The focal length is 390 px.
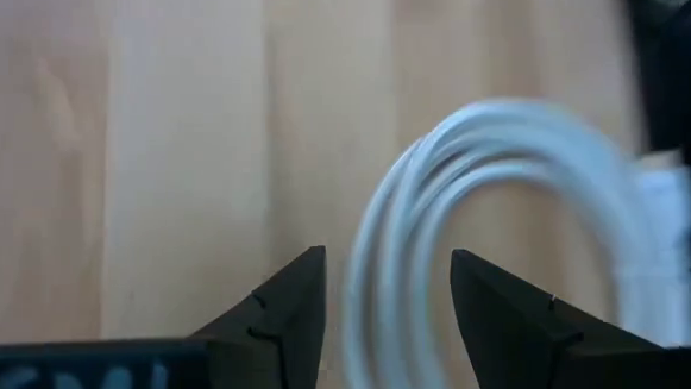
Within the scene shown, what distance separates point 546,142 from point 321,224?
10.5cm

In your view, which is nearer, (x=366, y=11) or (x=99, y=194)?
(x=99, y=194)

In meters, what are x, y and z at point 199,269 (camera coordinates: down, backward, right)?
(0.022, -0.116, -0.044)

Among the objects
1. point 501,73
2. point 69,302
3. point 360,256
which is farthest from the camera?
point 501,73

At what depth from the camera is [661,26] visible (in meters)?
0.208

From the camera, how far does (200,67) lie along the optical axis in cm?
12.6

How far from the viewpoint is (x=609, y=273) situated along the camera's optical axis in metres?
0.171

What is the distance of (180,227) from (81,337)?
1.46 inches

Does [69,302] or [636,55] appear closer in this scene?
[69,302]

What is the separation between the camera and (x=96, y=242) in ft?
0.354

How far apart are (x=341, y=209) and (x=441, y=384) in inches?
2.89

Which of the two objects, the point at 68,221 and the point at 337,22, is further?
the point at 337,22

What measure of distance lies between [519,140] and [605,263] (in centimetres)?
7.3

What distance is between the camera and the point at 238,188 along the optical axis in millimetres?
124

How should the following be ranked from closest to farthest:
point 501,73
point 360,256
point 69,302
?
point 69,302
point 360,256
point 501,73

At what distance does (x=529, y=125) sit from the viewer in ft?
0.523

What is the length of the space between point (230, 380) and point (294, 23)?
0.130 m

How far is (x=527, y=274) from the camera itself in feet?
0.521

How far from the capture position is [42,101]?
10.9 cm

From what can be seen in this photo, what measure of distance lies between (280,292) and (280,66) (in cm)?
8.7

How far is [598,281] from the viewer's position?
0.169 meters

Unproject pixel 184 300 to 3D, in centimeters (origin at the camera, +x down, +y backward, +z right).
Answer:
(3.1, -11.4, -4.7)

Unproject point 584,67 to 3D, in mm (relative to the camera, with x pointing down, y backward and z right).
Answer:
(-66, -194, 124)
